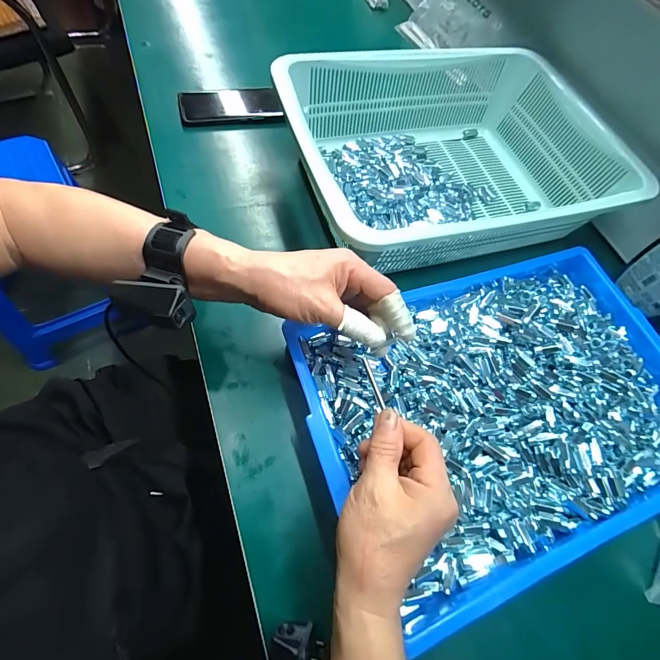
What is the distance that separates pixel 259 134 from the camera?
0.57 m

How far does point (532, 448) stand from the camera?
1.227ft

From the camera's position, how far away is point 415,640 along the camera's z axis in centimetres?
28.1

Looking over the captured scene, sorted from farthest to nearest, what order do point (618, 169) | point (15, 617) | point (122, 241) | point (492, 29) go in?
point (492, 29), point (618, 169), point (122, 241), point (15, 617)

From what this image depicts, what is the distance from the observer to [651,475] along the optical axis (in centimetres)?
38.7

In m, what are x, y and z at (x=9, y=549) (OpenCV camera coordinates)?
(-0.218, 0.149, 0.251)

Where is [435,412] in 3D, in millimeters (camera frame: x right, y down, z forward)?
(107, 83, 377)

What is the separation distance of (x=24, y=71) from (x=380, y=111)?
1.63 metres

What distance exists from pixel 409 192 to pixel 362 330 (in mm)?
270

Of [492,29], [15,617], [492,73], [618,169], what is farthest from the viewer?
[492,29]

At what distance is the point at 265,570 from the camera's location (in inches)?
12.63

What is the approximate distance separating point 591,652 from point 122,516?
1.637ft

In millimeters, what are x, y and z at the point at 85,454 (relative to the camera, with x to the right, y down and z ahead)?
(-273, 139, 412)

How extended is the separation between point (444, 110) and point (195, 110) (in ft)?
1.30

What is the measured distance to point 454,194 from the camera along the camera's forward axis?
0.54 meters

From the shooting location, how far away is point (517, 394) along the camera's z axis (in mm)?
385

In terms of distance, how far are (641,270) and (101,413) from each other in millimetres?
710

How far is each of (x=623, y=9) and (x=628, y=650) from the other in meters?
0.81

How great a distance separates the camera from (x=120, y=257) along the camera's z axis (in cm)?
30.7

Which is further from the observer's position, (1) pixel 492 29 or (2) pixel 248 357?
(1) pixel 492 29

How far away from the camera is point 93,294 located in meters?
1.14

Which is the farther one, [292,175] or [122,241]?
[292,175]

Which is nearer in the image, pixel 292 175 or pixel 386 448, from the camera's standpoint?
pixel 386 448
